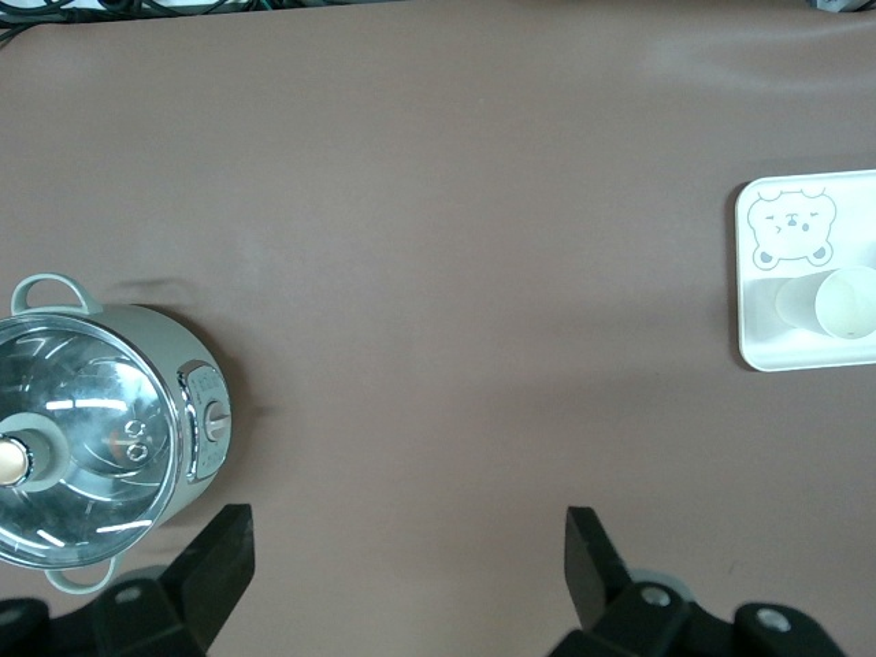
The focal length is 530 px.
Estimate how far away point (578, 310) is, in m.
0.616
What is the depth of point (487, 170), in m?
0.604
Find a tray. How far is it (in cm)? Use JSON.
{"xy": [767, 349], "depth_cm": 61.5}
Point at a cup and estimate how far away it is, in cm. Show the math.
Pixel: (845, 301)
Opposite edges: (826, 273), (826, 333)
Apparent size = 333 - 273 = 60 px
Actual size: about 6.2 cm
Distance from the camera = focal length * actual size / apparent size = 530 * 6.2 / 60 = 54.8 cm
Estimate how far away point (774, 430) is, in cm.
62.8
